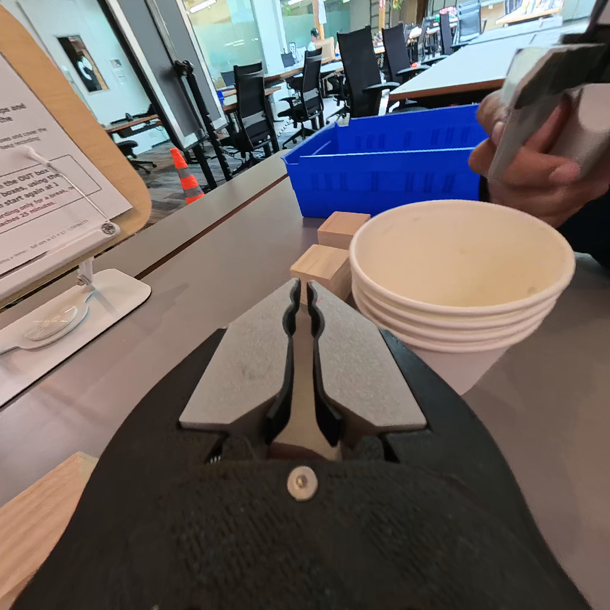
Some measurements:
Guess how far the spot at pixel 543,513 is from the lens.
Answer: 14.4 cm
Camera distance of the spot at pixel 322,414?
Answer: 7.6 cm
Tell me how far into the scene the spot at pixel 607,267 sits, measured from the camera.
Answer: 24.8 cm
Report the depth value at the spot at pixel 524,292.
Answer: 12.8 cm
